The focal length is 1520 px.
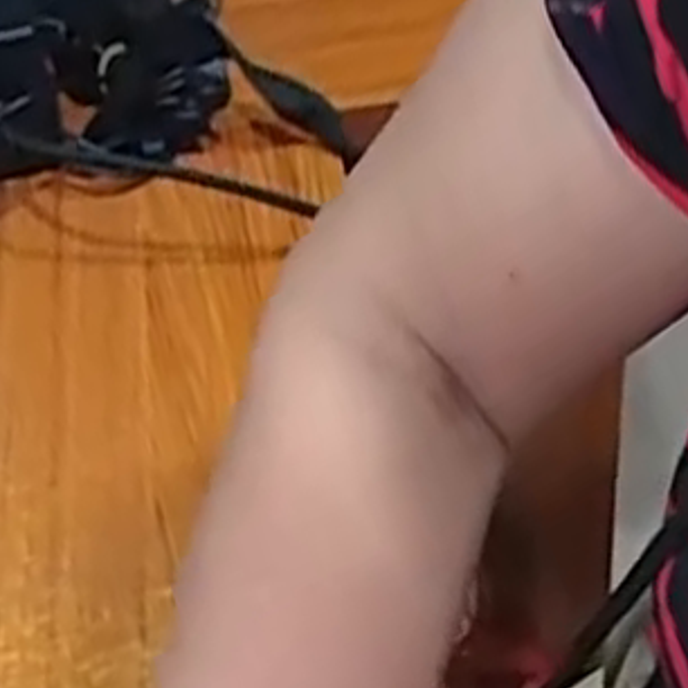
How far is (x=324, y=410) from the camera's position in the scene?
359 millimetres

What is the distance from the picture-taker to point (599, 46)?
292 mm

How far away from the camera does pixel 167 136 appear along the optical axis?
671 mm

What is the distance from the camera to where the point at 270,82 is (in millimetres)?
669

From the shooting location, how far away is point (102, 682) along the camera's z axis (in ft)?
1.608

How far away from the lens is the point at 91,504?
21.51 inches

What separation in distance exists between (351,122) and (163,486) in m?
0.222

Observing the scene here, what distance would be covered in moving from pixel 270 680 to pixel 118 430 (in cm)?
24.7

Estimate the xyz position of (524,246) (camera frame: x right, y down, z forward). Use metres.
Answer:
(0.039, -0.021, 0.332)

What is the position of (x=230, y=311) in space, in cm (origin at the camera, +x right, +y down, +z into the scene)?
(-4.6, -1.3, 61.2)

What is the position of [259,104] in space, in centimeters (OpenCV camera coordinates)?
(-4.0, -11.3, 71.7)

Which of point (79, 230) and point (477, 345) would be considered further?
point (79, 230)

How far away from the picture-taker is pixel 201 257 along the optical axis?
63.8cm

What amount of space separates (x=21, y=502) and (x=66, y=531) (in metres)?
0.023

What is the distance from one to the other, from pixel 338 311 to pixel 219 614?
0.251ft

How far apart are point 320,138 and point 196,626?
14.23 inches

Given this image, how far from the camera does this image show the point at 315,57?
29.39 inches

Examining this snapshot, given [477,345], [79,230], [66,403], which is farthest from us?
[79,230]

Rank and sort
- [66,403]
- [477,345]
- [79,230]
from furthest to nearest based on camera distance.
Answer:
[79,230], [66,403], [477,345]

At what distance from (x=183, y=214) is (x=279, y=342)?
0.290 meters

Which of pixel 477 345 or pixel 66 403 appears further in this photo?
pixel 66 403

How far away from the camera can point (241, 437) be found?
369 mm

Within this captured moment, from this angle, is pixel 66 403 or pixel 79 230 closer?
pixel 66 403
